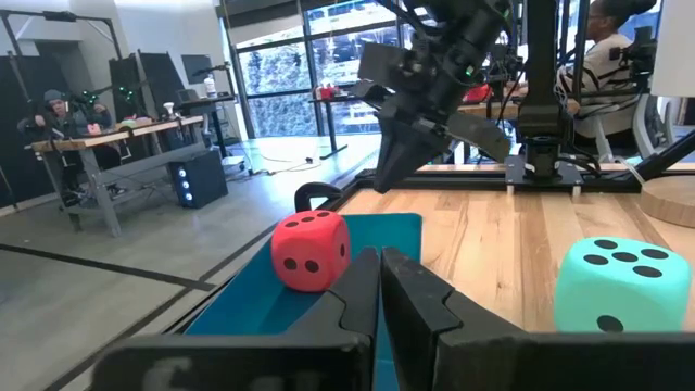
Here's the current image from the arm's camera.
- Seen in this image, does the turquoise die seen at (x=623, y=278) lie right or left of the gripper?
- right
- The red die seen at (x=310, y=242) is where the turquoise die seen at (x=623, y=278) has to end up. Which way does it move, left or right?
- left
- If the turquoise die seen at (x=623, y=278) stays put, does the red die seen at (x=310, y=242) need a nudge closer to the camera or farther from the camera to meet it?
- closer
